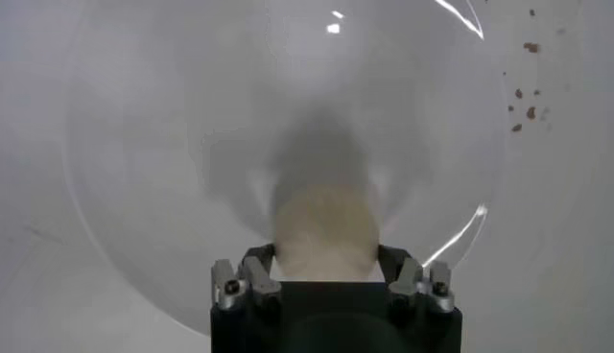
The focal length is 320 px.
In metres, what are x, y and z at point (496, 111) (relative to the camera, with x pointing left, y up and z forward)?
(-0.152, 0.056, 0.258)

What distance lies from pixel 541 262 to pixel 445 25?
0.732 feet

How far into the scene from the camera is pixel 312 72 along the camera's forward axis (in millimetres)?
245

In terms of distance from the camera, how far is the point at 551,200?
0.924ft

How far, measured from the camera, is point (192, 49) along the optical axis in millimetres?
230

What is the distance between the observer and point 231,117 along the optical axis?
239 millimetres

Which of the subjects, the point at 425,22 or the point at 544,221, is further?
the point at 544,221

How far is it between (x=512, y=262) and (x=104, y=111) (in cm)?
34.8

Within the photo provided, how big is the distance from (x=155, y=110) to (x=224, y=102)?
0.048 metres

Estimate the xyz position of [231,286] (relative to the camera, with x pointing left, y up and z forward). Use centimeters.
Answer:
(3.7, -4.9, 14.8)

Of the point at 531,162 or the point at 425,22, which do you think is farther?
the point at 531,162

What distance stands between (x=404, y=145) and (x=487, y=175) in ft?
0.249

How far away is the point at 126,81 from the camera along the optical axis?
0.220 metres

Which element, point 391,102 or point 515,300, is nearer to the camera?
point 391,102

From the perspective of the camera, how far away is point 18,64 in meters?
0.224

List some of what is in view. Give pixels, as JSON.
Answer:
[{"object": "bun", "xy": [324, 230]}]

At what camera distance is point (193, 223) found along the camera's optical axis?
0.237 metres

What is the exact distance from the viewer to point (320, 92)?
0.247 m
